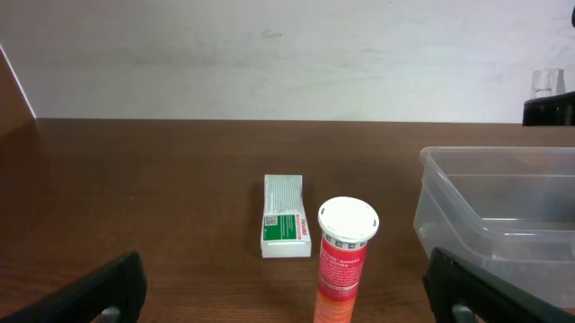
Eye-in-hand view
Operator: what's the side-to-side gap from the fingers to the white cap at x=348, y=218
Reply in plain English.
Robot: 0.034 m right, roughly.
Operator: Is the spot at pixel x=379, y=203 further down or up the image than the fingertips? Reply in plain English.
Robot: In the image, the spot at pixel x=379, y=203 appears further up.
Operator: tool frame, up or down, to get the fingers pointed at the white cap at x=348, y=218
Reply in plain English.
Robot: It's down in the gripper's frame.
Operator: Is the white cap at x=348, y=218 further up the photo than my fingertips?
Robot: Yes.
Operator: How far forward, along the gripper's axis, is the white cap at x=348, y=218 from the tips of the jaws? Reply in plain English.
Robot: It's 0.061 m.
